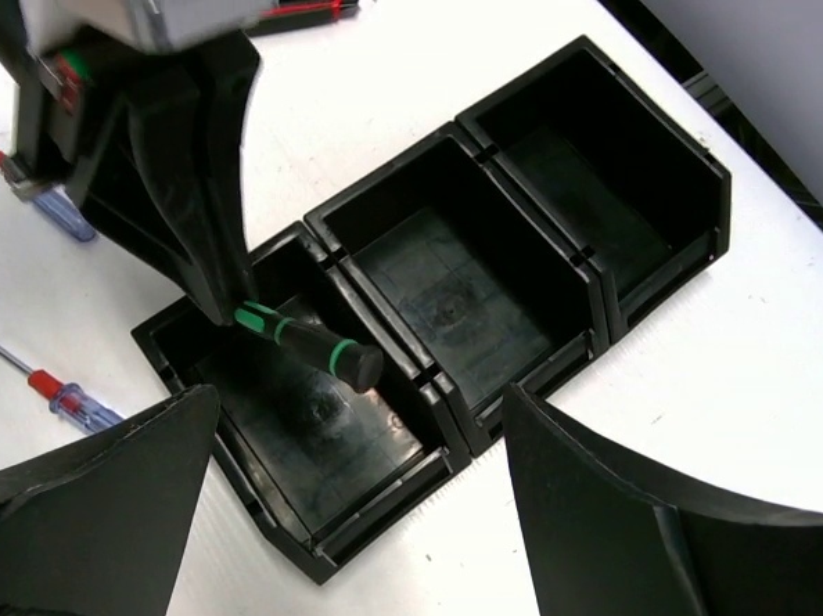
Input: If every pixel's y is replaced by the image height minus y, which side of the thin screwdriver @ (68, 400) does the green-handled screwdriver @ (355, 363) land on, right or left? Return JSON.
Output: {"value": "right"}
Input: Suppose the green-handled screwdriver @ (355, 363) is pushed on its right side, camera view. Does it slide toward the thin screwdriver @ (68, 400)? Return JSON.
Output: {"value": "yes"}
